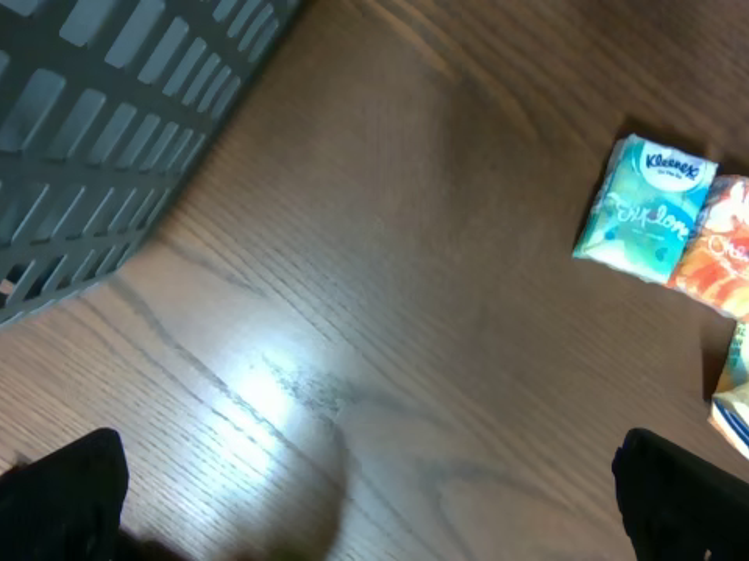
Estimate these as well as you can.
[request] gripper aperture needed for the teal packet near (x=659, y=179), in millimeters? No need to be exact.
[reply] 54 mm
